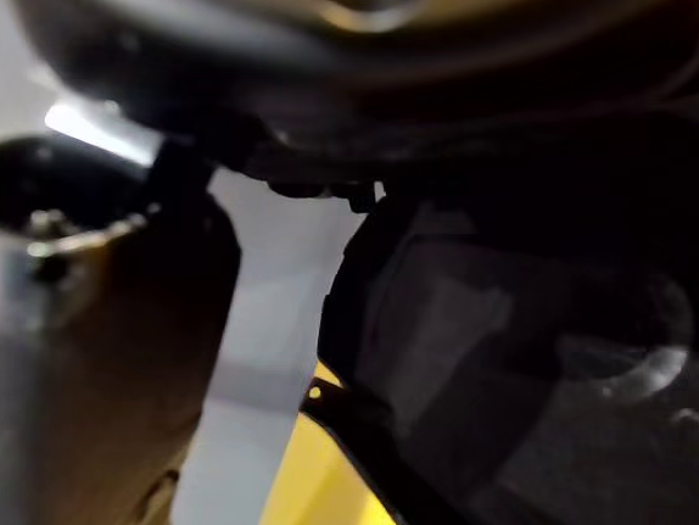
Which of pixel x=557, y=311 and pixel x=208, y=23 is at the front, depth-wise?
Pixel x=208, y=23
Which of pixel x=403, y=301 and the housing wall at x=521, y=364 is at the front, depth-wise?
The housing wall at x=521, y=364
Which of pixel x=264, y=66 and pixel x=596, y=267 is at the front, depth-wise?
Pixel x=264, y=66
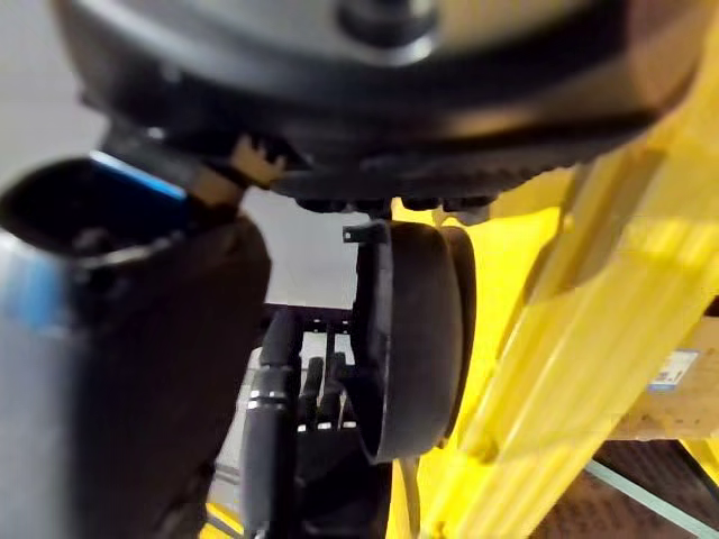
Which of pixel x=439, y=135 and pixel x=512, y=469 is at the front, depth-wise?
Pixel x=439, y=135
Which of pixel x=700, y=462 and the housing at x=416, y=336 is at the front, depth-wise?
The housing at x=416, y=336
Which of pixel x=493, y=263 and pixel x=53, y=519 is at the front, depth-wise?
Pixel x=53, y=519
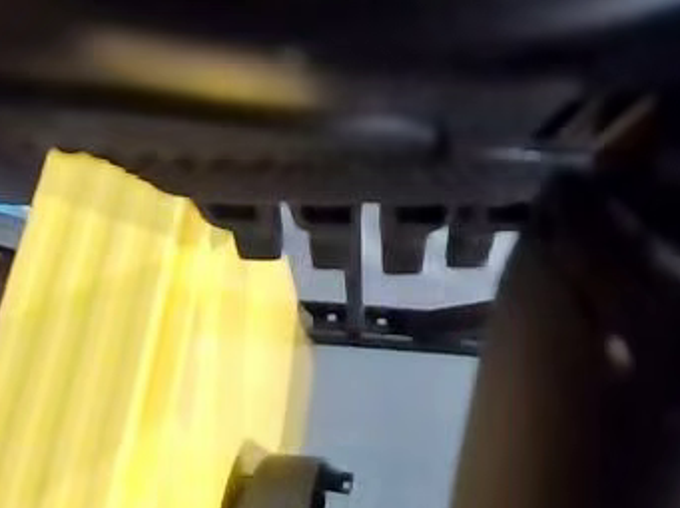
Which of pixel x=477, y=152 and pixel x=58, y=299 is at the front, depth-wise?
Pixel x=477, y=152
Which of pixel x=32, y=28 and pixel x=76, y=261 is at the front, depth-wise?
Pixel x=32, y=28
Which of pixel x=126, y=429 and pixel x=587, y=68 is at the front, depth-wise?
Pixel x=587, y=68
